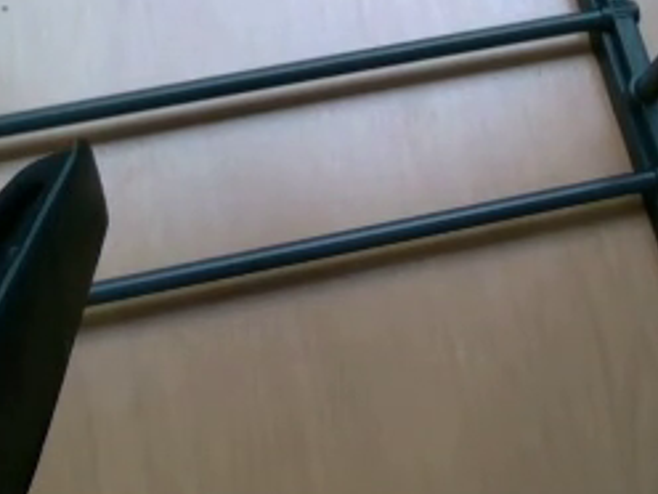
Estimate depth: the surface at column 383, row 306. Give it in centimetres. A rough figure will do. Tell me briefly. The surface at column 383, row 306 sits 75 centimetres from the camera.
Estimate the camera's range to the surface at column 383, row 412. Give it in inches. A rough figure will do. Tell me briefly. Along the camera's viewing axis, the surface at column 383, row 412 is 29 inches out.
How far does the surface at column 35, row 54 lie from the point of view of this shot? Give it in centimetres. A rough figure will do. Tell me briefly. The distance from the camera to the surface at column 35, row 54 is 80 centimetres.
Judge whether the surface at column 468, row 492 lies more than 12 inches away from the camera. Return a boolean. true
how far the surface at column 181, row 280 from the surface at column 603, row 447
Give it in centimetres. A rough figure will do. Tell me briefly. The surface at column 181, row 280 and the surface at column 603, row 447 are 38 centimetres apart.
